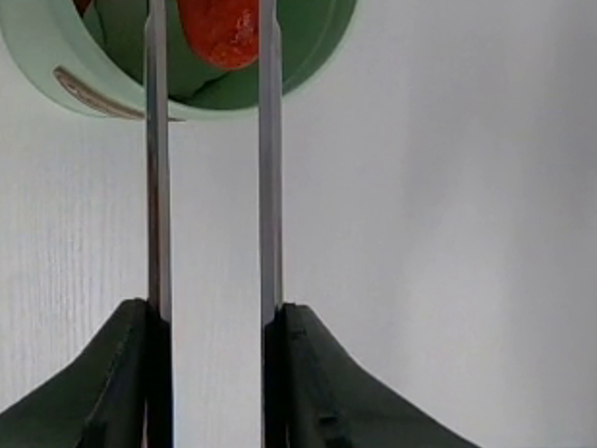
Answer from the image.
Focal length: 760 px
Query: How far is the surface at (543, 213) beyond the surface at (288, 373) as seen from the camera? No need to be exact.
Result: 39 cm
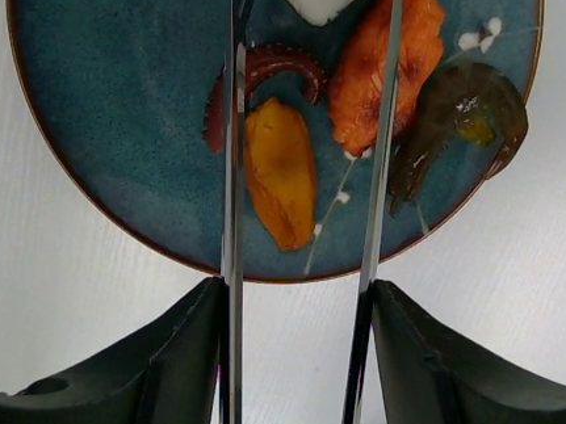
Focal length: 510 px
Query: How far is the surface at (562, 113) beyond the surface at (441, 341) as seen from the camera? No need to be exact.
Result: 15 cm
